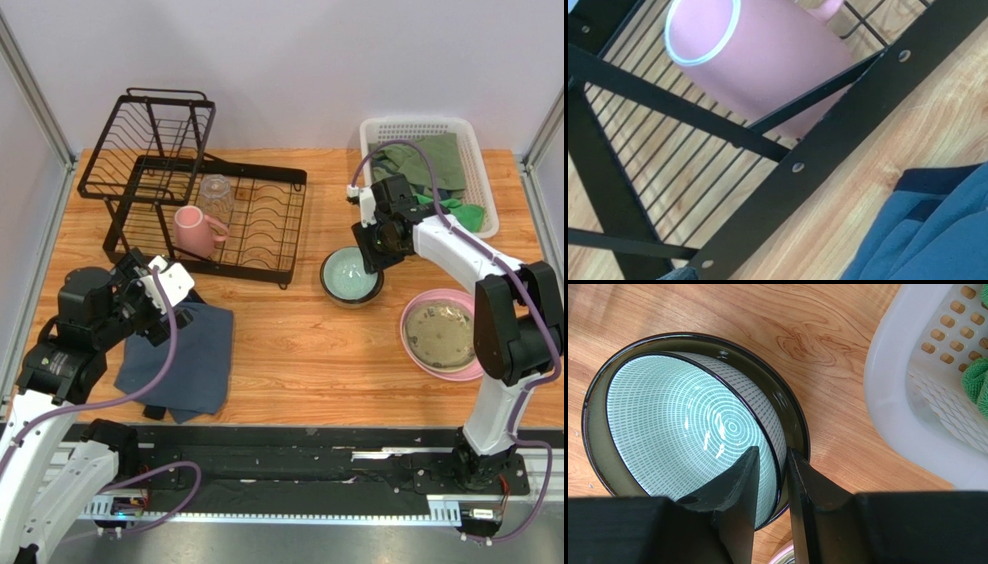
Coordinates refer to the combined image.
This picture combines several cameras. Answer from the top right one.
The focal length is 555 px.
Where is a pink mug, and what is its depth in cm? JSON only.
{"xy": [745, 35], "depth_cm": 30.7}
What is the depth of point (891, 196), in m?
0.362
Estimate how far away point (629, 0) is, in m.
0.512
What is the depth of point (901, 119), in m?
0.388
